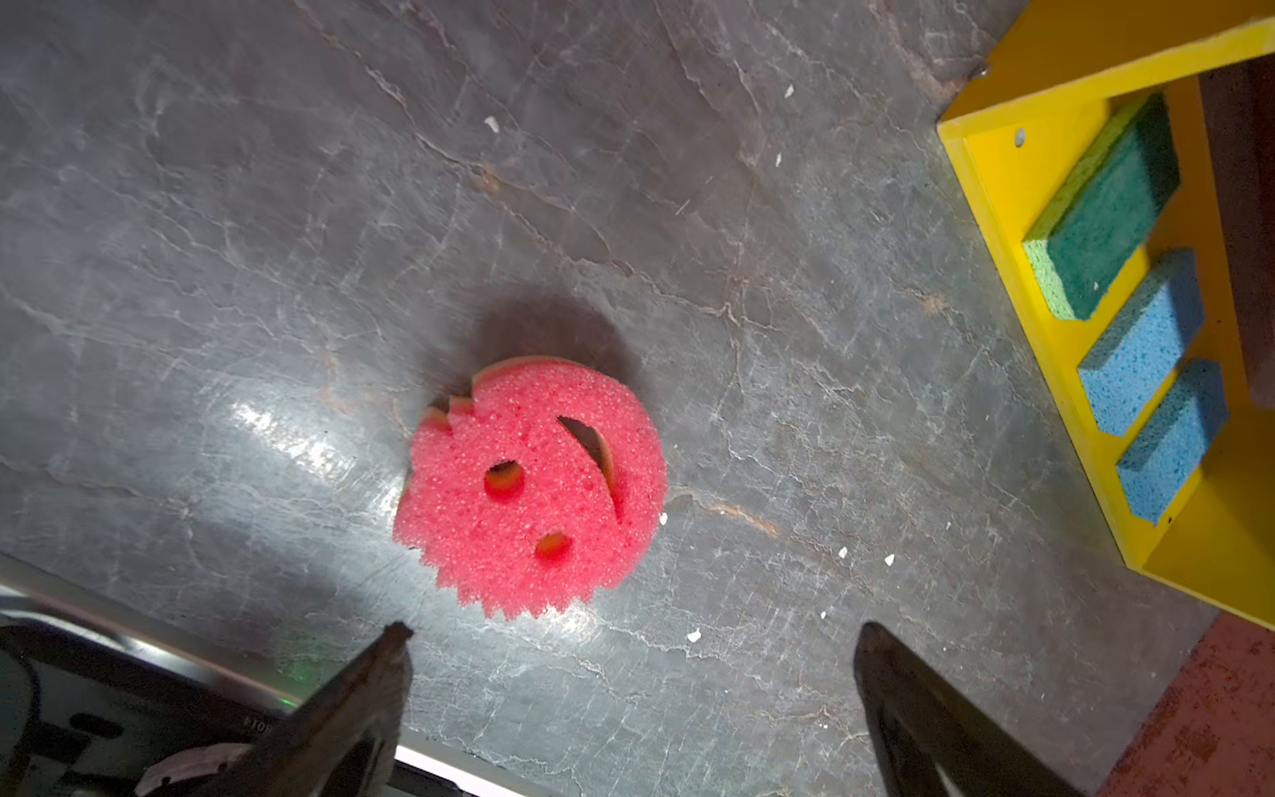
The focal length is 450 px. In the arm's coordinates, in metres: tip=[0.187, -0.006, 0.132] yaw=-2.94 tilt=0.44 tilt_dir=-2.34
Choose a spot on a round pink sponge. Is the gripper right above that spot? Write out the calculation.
Round pink sponge: at (533, 521)
Where the gripper would land: (544, 484)
Gap right in the picture ≈ -0.005 m
Gap up in the picture ≈ -0.014 m
Picture right, in the arm's axes = (cos(yaw), sin(yaw)) = (cos(-2.94), sin(-2.94)) = (-0.980, -0.200)
Picture up, in the arm's axes = (-sin(yaw), cos(yaw)) = (0.200, -0.980)
Move = gap right · picture right + gap up · picture up = -0.005 · (-0.980, -0.200) + (-0.014) · (0.200, -0.980) = (0.002, 0.015) m
Goal = tip + move = (0.187, -0.006) + (0.002, 0.015) = (0.189, 0.009) m
Length of the move = √(0.002² + 0.015²) = 0.015 m
Lined up (within 0.02 m)? 0.015 < 0.02, so yes
